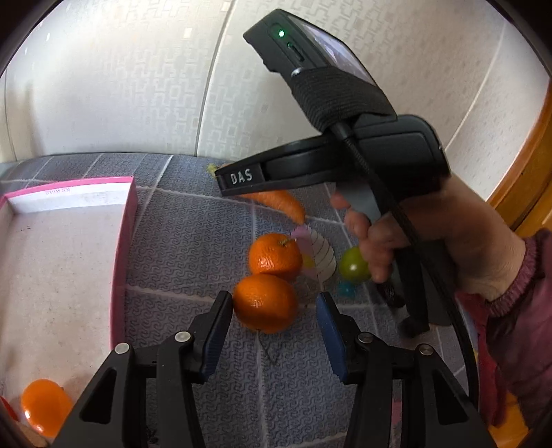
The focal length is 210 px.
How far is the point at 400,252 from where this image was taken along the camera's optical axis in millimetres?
102

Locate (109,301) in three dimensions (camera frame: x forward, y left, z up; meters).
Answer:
(0.106, 0.111, -0.041)

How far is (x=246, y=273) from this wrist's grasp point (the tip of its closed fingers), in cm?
3.8

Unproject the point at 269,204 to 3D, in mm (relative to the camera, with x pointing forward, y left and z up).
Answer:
(213, 5, 36)

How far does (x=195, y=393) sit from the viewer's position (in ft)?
0.308

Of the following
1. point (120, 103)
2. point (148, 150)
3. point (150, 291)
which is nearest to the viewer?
point (150, 291)

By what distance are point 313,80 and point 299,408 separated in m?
0.178

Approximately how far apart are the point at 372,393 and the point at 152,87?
0.989 ft

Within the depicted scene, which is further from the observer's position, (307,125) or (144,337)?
(307,125)

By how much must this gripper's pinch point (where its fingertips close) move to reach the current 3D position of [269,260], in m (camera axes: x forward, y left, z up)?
(0.007, 0.003, 0.022)

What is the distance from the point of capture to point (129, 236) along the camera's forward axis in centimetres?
13.5

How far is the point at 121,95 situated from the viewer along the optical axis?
156mm

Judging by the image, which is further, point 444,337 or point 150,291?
point 444,337

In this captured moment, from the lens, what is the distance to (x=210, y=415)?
87 mm

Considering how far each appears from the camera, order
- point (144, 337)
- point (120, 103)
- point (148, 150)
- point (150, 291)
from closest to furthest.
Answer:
1. point (144, 337)
2. point (150, 291)
3. point (120, 103)
4. point (148, 150)

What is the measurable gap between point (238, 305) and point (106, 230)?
0.129 m

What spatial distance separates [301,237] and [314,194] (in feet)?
0.280

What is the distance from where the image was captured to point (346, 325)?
0.282 ft

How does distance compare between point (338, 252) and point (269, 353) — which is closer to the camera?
point (269, 353)

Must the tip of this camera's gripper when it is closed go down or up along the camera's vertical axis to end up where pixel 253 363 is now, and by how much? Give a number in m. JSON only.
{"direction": "down", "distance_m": 0.043}

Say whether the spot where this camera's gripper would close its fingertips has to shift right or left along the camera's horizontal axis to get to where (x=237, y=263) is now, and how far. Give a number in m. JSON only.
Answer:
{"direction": "left", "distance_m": 0.029}

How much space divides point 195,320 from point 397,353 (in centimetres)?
9.0

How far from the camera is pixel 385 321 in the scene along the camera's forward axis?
0.549ft

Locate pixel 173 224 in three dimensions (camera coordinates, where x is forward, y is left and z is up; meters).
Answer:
(0.166, 0.086, 0.014)

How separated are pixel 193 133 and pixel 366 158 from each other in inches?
8.97

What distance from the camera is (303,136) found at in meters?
0.249

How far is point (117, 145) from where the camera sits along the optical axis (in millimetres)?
205
